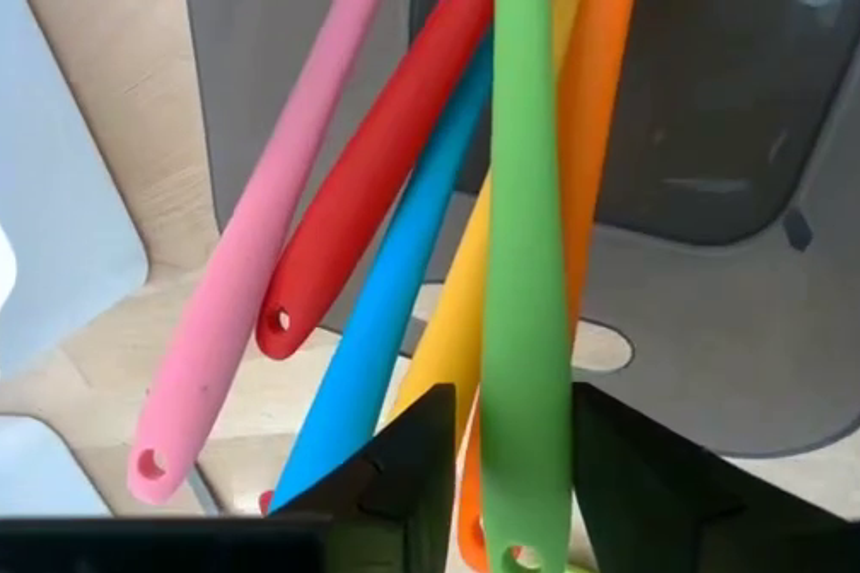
Q: Is the gripper pointing at the red spoon @ (355, 196) tightly enough, meaning within 30 mm? (Y/N)
A: N
Q: Give the two-axis move, ignoring depth, that centers the gripper on the green silicone handle @ (526, 338).
A: 2 mm to the right and 17 mm up, then it's aligned.
Q: Moving forward 10 mm along where it's aimed, does the hand stay short of the red spoon @ (355, 196)? (Y/N)
A: Y
